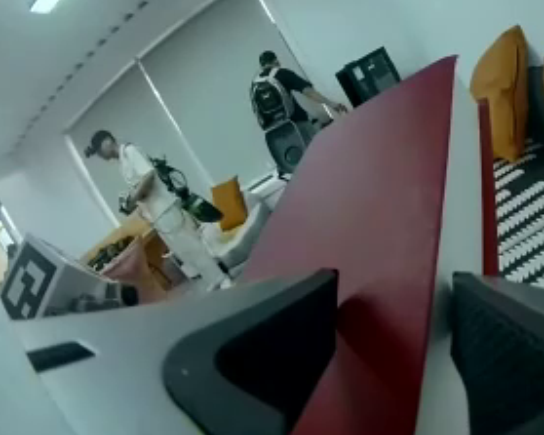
lens-to-red cover located at [371, 320] distance (m): 0.11
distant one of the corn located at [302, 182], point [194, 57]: Not visible.
depth reading for point [283, 32] (m): 2.79
point [400, 205] depth (m): 0.11
